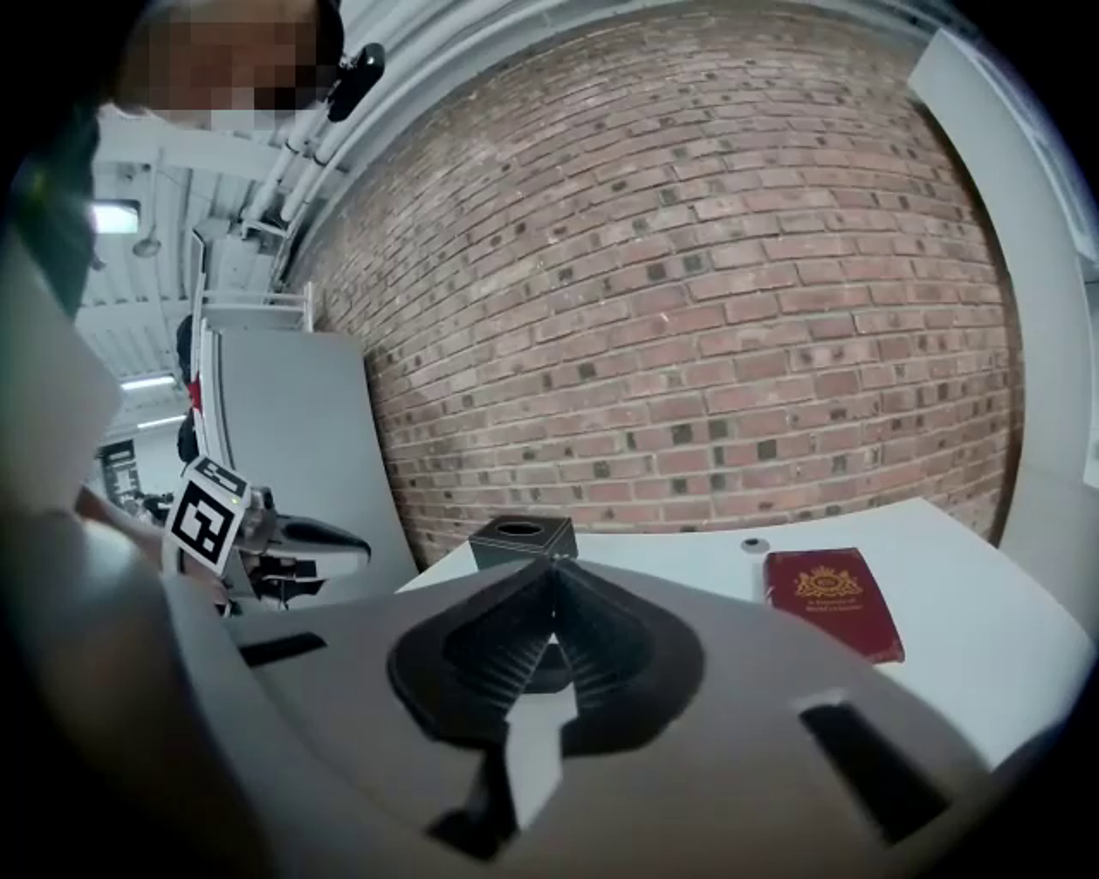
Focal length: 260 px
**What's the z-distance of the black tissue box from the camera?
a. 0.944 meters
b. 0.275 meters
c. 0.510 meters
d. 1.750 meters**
c.

